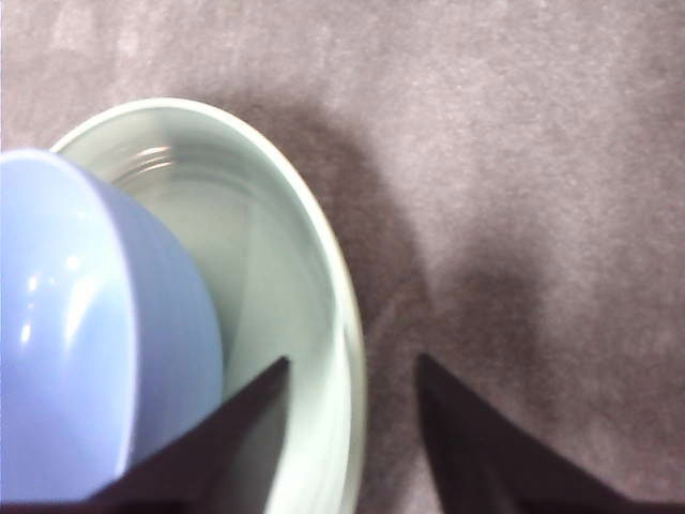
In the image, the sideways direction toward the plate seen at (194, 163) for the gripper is left.
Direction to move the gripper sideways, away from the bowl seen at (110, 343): right.
